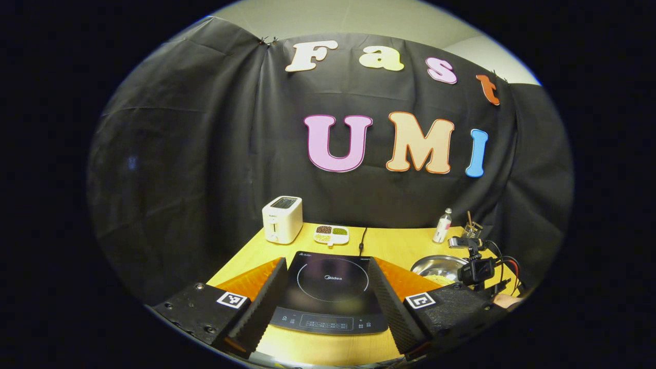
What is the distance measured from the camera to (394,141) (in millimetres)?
682

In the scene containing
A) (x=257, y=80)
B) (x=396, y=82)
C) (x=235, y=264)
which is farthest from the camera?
(x=257, y=80)

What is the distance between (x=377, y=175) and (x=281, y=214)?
46.2 cm

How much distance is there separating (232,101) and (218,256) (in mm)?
907

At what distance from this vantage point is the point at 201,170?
0.550 meters

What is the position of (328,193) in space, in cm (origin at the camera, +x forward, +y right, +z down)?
(78.7, 0.2, 4.8)

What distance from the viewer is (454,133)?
0.613 metres

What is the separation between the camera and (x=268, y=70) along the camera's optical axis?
689 millimetres

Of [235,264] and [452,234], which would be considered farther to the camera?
[452,234]

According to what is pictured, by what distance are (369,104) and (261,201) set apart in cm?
76.8

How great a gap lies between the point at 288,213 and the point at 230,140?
0.526 m

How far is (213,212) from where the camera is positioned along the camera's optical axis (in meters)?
0.639

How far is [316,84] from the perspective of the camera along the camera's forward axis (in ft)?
2.231

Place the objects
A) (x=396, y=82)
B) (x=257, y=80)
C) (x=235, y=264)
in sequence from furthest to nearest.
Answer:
(x=257, y=80) → (x=396, y=82) → (x=235, y=264)

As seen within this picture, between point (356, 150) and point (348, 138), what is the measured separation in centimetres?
7.6

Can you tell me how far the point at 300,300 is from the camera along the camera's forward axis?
0.295 meters

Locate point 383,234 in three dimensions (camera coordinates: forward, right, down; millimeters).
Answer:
(727, 268, 272)

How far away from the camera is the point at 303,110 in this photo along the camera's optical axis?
721 mm

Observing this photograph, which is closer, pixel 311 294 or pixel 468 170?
pixel 311 294

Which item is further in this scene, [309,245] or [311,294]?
[309,245]

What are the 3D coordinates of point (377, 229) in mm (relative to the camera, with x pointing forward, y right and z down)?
(777, 247, 259)

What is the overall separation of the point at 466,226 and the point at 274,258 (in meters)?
0.923

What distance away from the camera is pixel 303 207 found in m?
0.822
